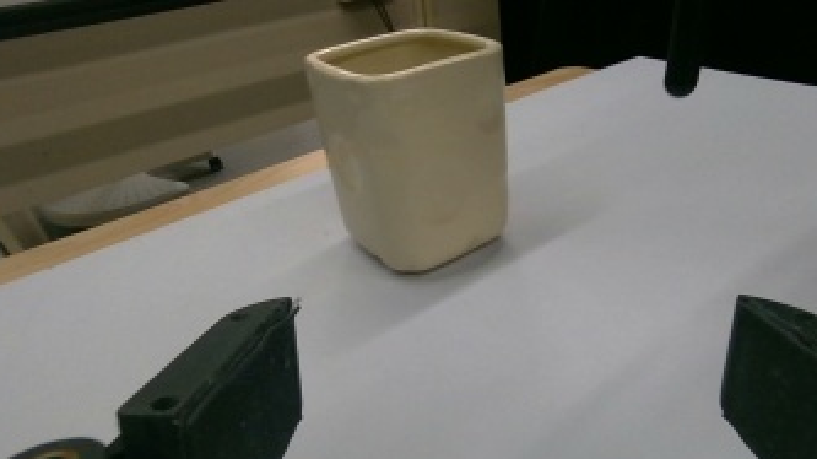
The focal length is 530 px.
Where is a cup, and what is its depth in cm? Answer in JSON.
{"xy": [408, 84], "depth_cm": 23.0}
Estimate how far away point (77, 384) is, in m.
0.249
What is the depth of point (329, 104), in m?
0.255
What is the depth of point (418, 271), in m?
0.290
